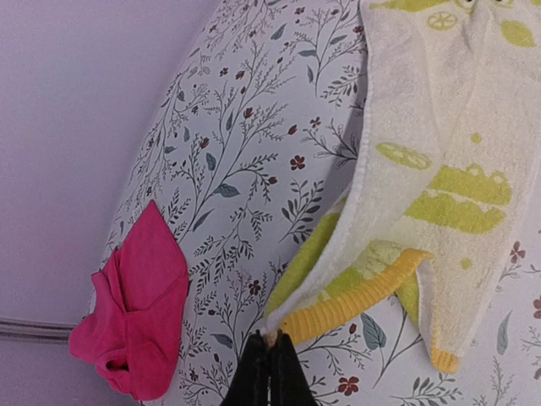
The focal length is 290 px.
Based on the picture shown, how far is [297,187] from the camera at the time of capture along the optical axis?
0.892 ft

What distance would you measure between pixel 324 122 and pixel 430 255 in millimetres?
160

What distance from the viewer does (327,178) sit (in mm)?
257

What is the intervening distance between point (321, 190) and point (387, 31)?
7.25 inches

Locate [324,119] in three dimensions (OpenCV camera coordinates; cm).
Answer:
(5.5, -7.9, 27.5)

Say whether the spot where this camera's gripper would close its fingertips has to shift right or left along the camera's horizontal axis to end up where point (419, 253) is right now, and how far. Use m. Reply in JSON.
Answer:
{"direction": "right", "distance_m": 0.111}

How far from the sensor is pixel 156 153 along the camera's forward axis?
1.433 ft

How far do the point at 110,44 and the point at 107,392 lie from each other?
60.1 centimetres

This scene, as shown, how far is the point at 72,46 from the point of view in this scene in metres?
0.34

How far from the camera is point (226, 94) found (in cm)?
37.4

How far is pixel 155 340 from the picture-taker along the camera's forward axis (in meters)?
0.32

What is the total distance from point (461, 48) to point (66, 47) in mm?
529

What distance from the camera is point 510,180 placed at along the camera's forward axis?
16.4 cm

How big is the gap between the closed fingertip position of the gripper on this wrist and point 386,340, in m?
0.14

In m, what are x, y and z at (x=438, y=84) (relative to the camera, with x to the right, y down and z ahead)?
(0.153, -0.103, 0.214)

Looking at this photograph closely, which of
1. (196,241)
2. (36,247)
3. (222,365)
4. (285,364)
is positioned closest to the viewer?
(285,364)

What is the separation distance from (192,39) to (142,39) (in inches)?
4.13

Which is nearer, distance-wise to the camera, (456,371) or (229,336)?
(456,371)

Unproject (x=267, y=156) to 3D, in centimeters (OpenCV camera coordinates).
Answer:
(-0.1, -4.5, 30.3)

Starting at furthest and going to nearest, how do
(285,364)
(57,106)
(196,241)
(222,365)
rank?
(57,106) → (196,241) → (222,365) → (285,364)

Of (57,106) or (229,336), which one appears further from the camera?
(57,106)

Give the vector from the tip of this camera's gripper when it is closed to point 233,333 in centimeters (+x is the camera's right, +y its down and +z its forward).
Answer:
(-3.5, 8.4, 17.5)

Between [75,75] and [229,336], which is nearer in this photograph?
[229,336]

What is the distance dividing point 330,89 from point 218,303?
0.25 meters

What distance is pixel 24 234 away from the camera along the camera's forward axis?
364mm

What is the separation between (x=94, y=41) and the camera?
0.37 metres

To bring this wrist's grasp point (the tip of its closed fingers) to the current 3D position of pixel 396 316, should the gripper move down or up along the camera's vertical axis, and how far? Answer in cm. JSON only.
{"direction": "down", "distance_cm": 3.7}
